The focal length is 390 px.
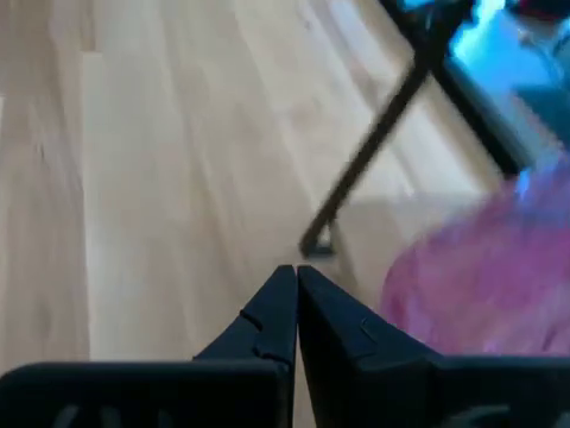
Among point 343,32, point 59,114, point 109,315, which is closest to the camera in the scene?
point 109,315

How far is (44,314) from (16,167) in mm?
88

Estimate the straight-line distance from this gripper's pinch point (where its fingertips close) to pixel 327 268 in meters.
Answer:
0.12

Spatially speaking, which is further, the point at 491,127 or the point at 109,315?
the point at 491,127

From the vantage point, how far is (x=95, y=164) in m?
0.22

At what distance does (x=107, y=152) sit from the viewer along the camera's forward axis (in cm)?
22.5

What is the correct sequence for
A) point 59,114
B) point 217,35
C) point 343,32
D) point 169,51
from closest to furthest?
1. point 59,114
2. point 169,51
3. point 217,35
4. point 343,32

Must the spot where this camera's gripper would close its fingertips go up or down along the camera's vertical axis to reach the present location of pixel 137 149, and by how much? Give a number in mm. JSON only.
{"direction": "up", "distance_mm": 59}

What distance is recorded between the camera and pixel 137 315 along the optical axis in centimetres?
18.0

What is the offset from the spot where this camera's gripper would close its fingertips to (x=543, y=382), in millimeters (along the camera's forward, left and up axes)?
(-74, -20, 3)

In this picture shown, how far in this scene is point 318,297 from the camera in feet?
0.27

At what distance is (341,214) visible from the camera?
25.3cm

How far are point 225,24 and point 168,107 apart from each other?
123 mm

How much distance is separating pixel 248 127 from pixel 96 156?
0.339 ft

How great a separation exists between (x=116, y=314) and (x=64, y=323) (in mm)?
23

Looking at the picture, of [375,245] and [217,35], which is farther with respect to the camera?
[217,35]

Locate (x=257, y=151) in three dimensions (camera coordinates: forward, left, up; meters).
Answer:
(0.262, 0.019, 0.042)

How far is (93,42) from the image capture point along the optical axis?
275mm

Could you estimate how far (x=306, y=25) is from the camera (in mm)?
374

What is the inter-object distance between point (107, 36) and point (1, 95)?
9.4 centimetres

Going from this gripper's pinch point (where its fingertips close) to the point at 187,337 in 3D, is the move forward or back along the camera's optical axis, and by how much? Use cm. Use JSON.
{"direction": "forward", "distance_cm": 7.2}

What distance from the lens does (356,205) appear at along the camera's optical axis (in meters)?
0.26

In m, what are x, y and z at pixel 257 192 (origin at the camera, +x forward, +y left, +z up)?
(0.243, 0.018, 0.014)

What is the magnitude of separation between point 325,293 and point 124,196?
16.5cm

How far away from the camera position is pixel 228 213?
0.23 m

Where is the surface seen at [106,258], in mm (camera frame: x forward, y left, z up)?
(190, 91, -23)

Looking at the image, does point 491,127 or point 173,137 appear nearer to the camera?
point 173,137
